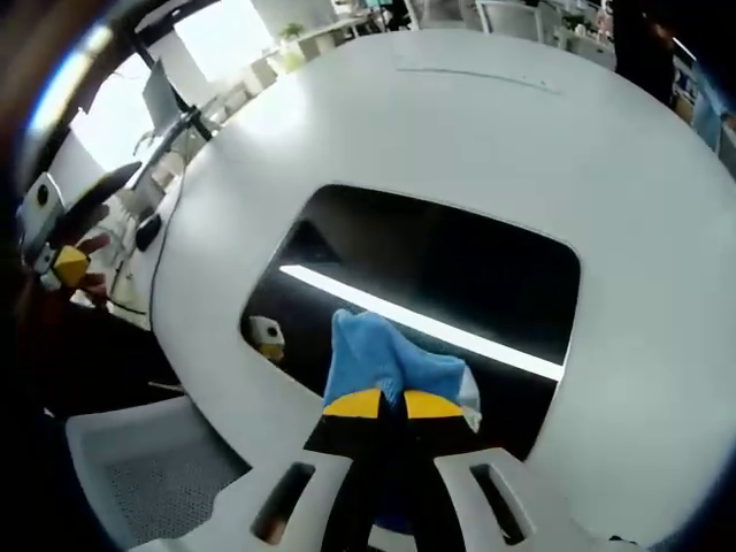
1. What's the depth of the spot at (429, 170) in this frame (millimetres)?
197 millimeters
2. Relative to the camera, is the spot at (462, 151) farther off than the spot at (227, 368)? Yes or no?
yes
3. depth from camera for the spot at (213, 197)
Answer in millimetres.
289 millimeters
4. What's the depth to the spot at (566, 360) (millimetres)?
113 millimeters
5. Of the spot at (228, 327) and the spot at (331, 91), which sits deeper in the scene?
the spot at (331, 91)
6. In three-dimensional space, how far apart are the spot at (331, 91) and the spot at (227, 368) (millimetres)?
462 millimeters
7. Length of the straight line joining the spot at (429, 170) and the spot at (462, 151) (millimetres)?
44 millimeters
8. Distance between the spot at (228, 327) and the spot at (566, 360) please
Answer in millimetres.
264 millimeters
